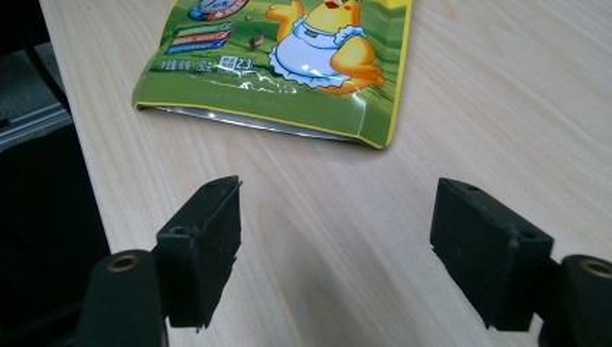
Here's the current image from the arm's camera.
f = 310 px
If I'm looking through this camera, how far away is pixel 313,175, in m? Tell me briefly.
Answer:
The camera is separated from pixel 313,175 by 0.154 m.
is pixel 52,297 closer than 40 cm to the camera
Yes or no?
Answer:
Yes
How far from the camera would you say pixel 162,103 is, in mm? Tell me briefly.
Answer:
From where the picture was taken, pixel 162,103 is about 162 mm away.
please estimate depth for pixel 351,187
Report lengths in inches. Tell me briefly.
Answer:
Relative to the camera, pixel 351,187 sits at a depth of 5.9 in.
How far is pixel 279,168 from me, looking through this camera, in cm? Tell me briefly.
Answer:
In camera coordinates, pixel 279,168 has a depth of 15.7 cm.
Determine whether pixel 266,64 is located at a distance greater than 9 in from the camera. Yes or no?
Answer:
No
